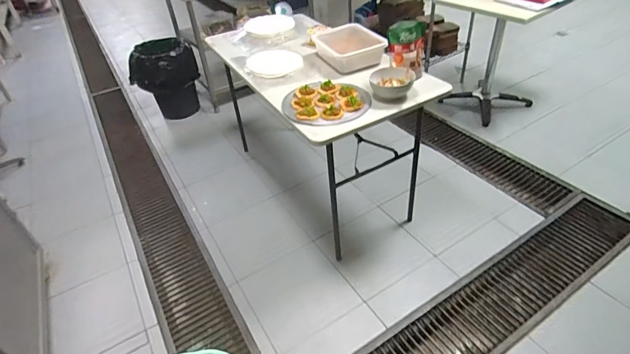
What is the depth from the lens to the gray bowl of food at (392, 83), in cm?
139.2
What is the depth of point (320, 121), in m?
1.339
